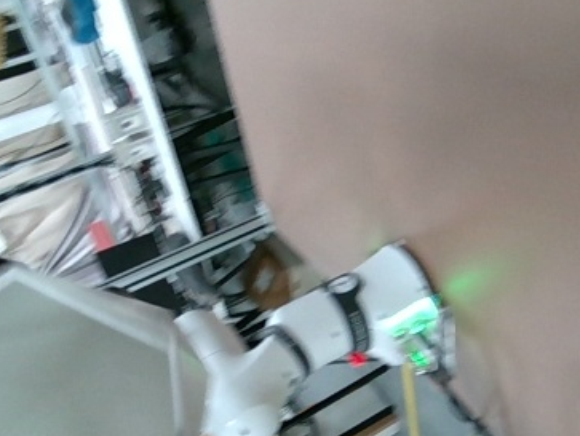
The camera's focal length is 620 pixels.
Which is farther from the spot the photo was taken from, the cutting board at (11, 412) or point (448, 133)?
=> Point (448, 133).
Point (548, 87) and point (528, 419): which of them is farther from the lens?
=> Point (528, 419).
If you stretched a string from point (528, 419) straight to the cutting board at (11, 412), how long would it be?
=> 82.9 cm.
Measure how far point (488, 380) and point (448, 133) are from each other.
=> 39.8 cm.
